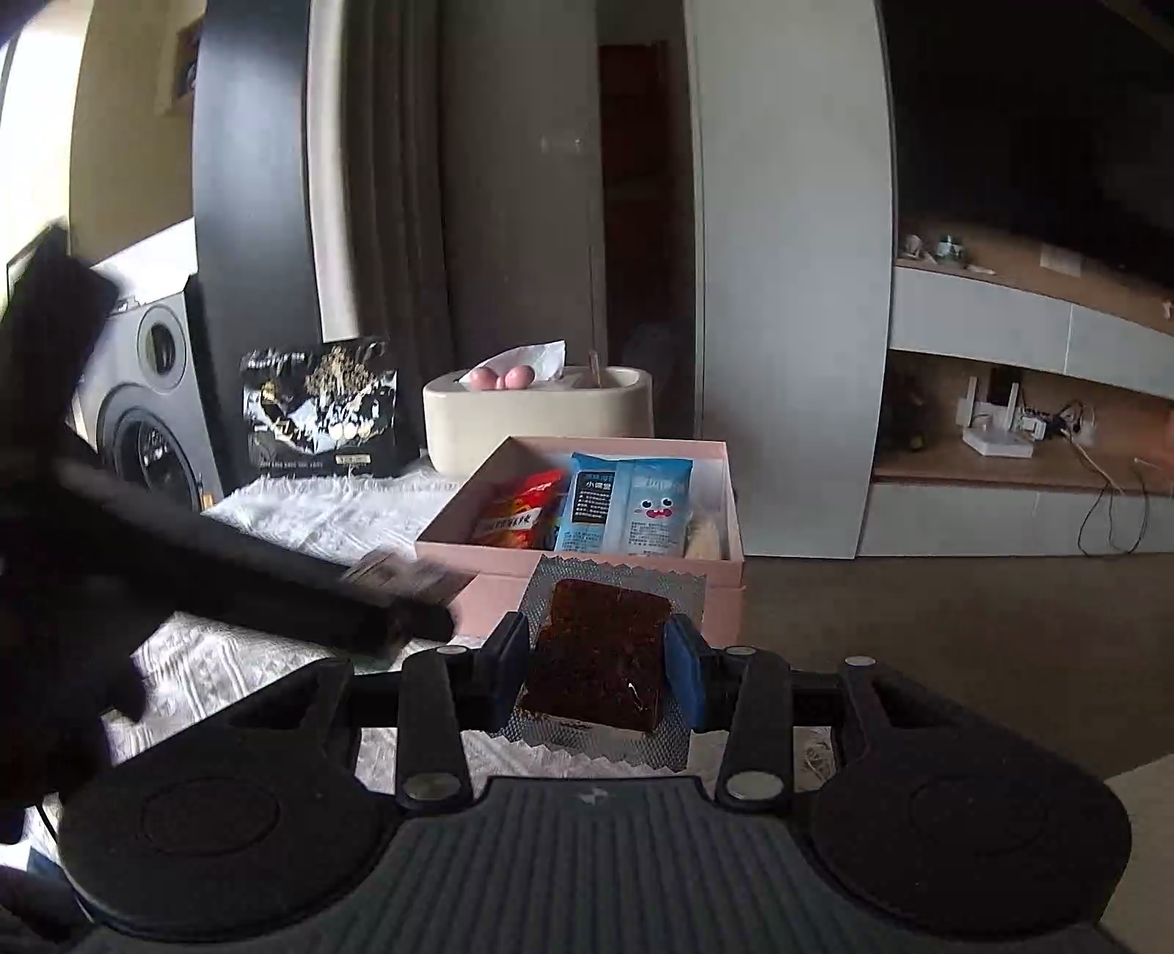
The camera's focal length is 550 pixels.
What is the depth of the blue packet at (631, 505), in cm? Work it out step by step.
Actual size ≈ 8.5 cm
Edges: (565, 502), (688, 509)
Apparent size = sqrt((688 - 565)^2 + (509 - 502)^2) = 123 px
Distance from the camera = focal length * actual size / apparent size = 550 * 8.5 / 123 = 38.0 cm
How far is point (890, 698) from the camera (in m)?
0.075
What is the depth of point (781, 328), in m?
1.109
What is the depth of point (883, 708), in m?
0.075
